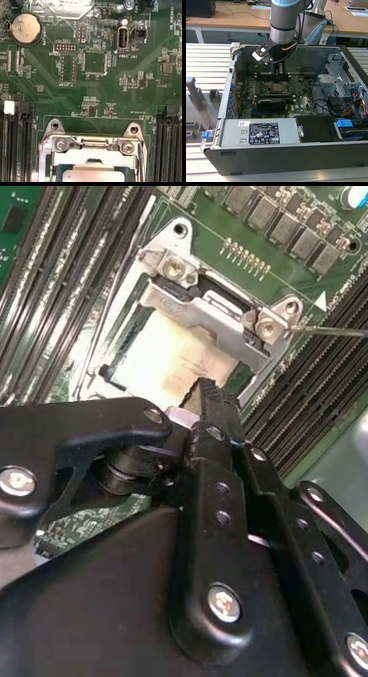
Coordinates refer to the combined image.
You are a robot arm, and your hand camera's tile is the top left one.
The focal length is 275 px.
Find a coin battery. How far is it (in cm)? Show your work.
Location: (27, 29)
Edge pixels: (14, 40), (39, 17)
Size in pixels = √((39 - 14)² + (40 - 17)²) = 34 px
Actual size ≈ 2.3 cm
Depth = focal length × actual size / size in pixels = 275 × 2.3 / 34 = 18.6 cm
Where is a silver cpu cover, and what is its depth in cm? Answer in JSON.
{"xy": [91, 144], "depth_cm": 18.9}
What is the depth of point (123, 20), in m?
0.18
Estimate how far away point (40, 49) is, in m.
0.19
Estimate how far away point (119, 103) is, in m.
0.19
